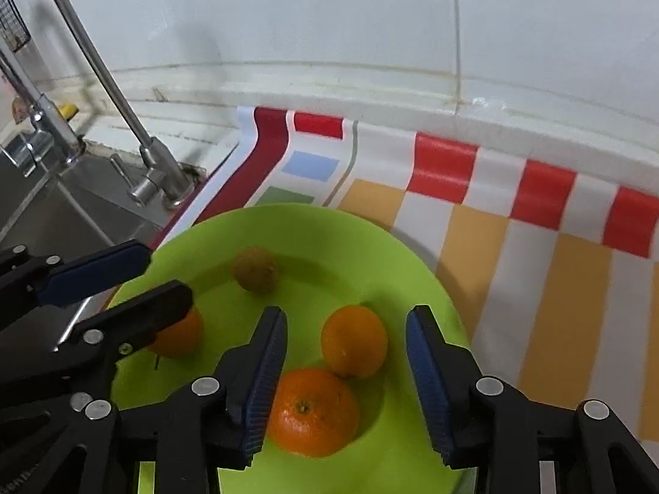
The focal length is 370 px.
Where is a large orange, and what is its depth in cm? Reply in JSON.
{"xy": [315, 415], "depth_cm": 13.1}
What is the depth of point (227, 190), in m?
0.278
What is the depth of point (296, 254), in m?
0.212
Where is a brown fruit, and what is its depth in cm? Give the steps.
Location: (255, 265)
Edges: (255, 246), (255, 293)
Span in the image = 293 − 246 = 47 px
True span ≈ 2.6 cm
Depth = focal length × true span ÷ span in the image = 370 × 2.6 ÷ 47 = 20.5 cm
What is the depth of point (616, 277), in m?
0.173
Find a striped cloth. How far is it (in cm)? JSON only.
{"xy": [583, 287], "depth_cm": 17.5}
